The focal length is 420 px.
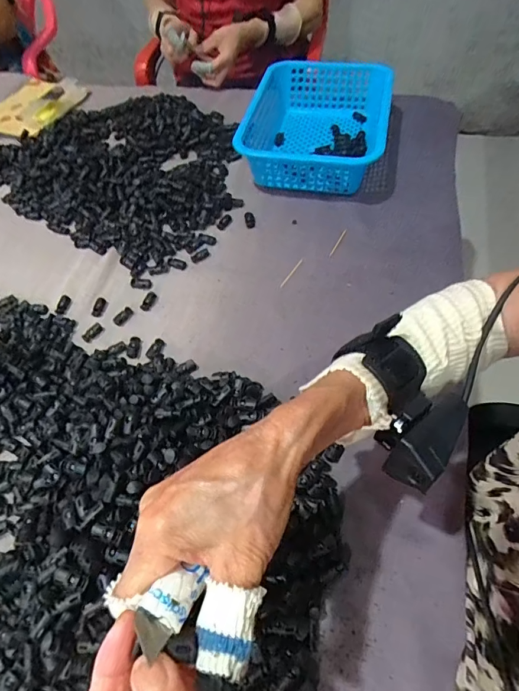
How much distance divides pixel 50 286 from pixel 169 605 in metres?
0.528

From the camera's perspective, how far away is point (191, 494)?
7.94 inches

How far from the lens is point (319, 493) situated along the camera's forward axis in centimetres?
39.8

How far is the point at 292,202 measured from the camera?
67.1cm

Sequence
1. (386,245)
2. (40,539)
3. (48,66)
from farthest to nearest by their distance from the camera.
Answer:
(48,66)
(386,245)
(40,539)

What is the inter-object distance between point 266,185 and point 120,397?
16.77 inches

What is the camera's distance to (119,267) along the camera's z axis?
0.599 m

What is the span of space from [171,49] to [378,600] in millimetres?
982

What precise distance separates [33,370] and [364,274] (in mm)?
434

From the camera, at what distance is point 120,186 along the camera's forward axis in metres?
0.666

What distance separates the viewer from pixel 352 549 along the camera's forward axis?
14.92 inches

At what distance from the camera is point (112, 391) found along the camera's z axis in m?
0.453

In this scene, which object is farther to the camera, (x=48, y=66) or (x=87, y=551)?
(x=48, y=66)

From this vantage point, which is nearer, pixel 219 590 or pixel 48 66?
pixel 219 590

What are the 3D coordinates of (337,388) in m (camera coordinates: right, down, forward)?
(0.046, 0.025, 0.245)

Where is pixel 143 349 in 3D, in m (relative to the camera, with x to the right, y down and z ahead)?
(-0.143, 0.005, 0.518)

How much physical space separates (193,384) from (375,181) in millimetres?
454

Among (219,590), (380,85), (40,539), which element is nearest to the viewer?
(219,590)

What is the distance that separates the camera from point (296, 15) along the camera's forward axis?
0.879 meters

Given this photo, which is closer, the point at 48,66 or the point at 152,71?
the point at 152,71

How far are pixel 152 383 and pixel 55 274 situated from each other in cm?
28.0

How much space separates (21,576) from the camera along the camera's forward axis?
0.352 m

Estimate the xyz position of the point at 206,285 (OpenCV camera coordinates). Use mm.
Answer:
(-74, -83, 584)
